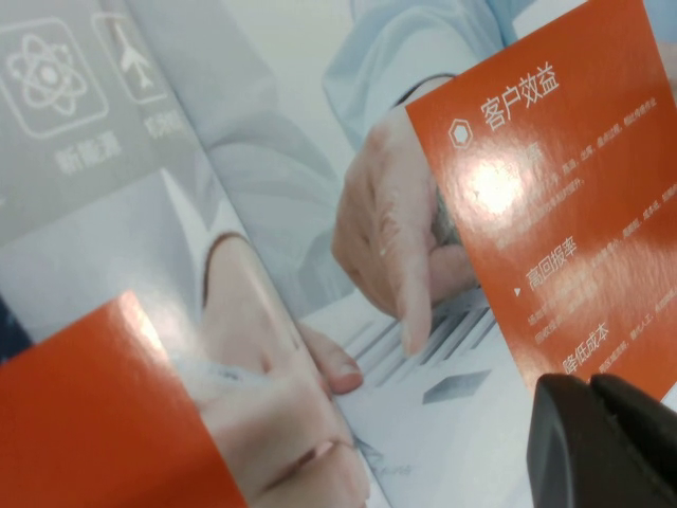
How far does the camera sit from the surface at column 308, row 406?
0.132 m
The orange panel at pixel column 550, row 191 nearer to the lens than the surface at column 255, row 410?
no
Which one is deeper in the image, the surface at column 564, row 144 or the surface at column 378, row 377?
the surface at column 564, row 144
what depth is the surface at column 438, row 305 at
0.169 m
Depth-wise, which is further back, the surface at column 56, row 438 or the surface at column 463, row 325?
the surface at column 463, row 325
